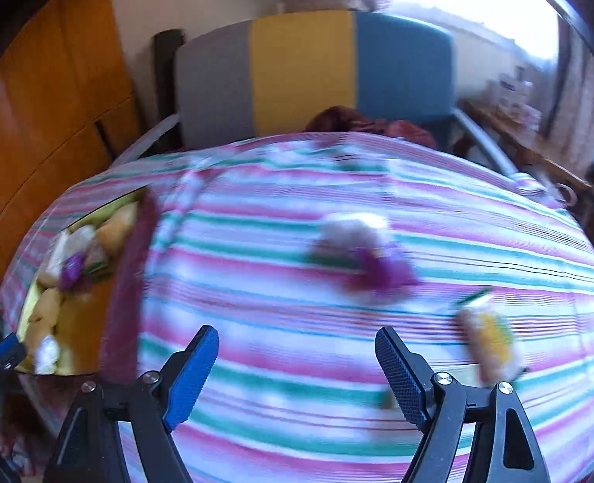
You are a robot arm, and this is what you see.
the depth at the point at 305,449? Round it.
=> It's roughly 13 cm from the lens.
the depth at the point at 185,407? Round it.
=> It's roughly 6 cm from the lens.
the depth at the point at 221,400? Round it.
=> It's roughly 16 cm from the lens.
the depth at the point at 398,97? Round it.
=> It's roughly 68 cm from the lens.
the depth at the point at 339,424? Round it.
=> It's roughly 14 cm from the lens.
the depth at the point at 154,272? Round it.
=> It's roughly 26 cm from the lens.
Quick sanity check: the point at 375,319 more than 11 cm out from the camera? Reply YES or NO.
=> YES
